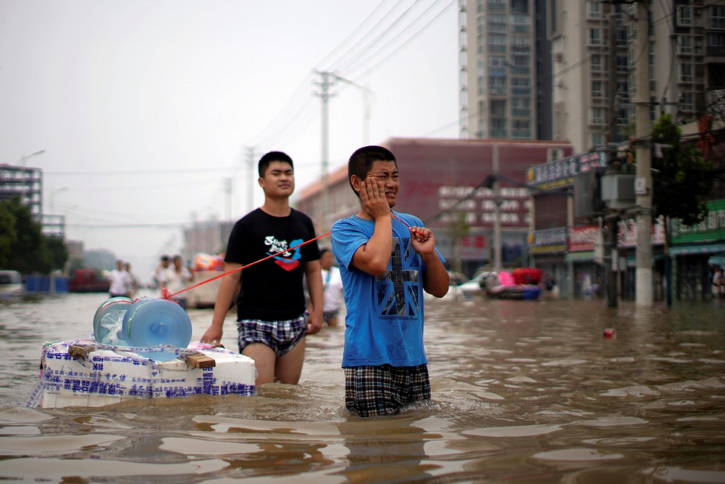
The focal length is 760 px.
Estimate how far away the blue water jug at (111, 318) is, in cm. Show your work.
Edge pixels: (113, 297), (113, 345)
True size ~ 35.4 cm
Size in the image = 345 - 297 = 48 px
Distance from the camera = focal length * true size / size in the image = 760 * 35.4 / 48 = 560.5 cm
